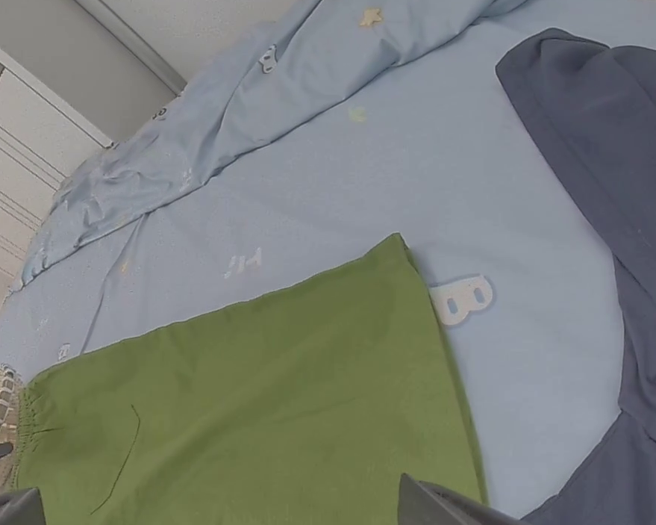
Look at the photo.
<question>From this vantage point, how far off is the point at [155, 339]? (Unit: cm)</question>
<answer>Roughly 36.2cm</answer>
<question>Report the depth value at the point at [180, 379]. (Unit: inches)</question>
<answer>Roughly 13.2in</answer>
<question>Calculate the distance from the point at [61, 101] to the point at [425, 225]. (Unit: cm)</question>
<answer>Roughly 130.1cm</answer>
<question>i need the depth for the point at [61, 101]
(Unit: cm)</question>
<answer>Roughly 105.0cm</answer>
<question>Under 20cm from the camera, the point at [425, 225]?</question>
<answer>No</answer>
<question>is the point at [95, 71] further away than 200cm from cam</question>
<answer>No</answer>
